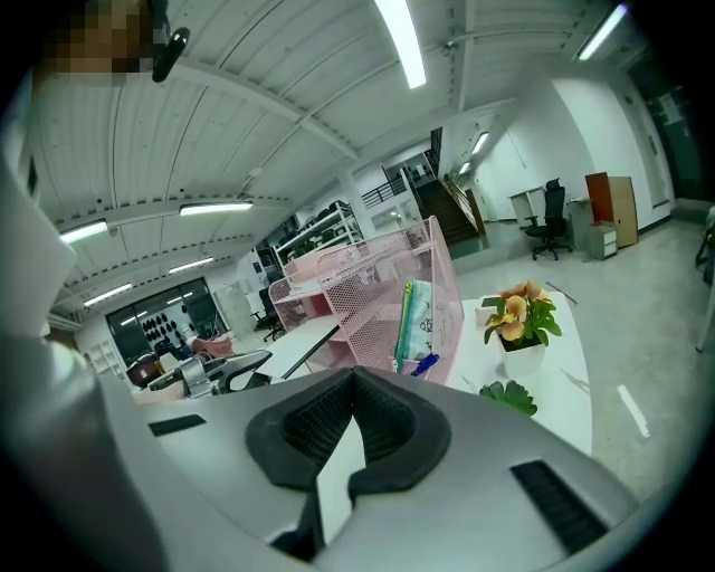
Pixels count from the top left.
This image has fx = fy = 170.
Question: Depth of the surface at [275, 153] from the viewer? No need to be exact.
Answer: 7 ft

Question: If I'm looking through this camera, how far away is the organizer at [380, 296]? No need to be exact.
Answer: 1 ft

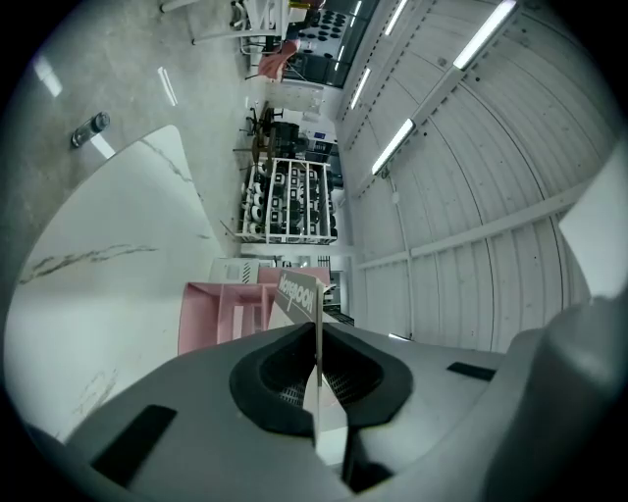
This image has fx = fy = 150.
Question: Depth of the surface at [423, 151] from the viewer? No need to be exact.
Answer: 6 ft

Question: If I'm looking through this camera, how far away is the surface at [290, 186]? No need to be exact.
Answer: 11 ft

